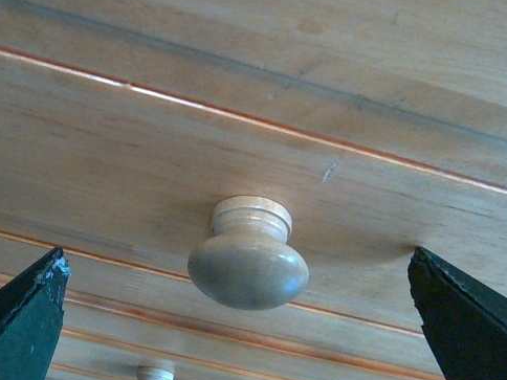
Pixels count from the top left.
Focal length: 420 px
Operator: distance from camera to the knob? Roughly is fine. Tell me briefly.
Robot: I'd say 8 centimeters.
